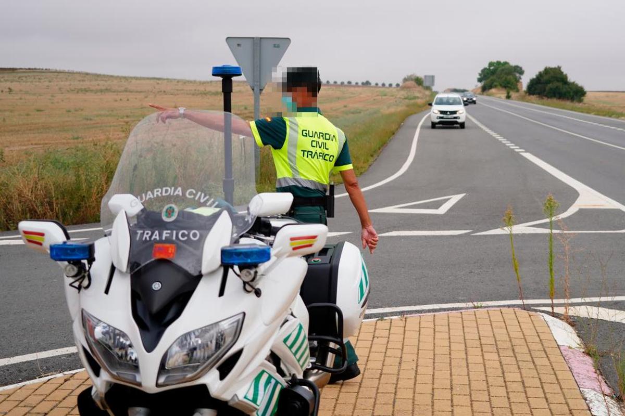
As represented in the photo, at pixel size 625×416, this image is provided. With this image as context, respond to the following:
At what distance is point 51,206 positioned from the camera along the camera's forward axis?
38.5 feet

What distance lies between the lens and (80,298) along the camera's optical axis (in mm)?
3086

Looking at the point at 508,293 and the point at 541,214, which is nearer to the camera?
the point at 508,293

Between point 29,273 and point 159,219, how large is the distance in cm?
583

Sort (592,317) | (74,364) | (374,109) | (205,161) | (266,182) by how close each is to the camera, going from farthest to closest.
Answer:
(374,109), (266,182), (592,317), (74,364), (205,161)

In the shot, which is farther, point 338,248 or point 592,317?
point 592,317

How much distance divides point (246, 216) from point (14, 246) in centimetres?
744

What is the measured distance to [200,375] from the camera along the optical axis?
2807 mm

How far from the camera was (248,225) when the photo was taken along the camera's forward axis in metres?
3.26

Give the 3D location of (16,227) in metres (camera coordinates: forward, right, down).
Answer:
(11.09, -4.44, 0.29)

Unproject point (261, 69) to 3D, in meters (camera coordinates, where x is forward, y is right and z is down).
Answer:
(10.16, -0.71, -1.90)

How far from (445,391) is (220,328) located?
244cm

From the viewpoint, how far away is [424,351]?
5578mm

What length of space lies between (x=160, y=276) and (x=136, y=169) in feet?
2.60

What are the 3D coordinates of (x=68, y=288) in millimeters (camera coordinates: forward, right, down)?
(3236, -1068, 355)

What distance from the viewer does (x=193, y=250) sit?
2980mm

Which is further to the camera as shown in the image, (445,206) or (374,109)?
(374,109)

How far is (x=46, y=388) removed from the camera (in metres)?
4.95

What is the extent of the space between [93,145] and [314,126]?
38.7 feet

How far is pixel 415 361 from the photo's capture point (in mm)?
5379

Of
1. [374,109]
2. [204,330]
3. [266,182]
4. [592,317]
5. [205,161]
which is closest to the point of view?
[204,330]

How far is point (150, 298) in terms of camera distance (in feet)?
9.40

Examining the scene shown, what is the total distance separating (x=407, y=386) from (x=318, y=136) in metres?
1.77
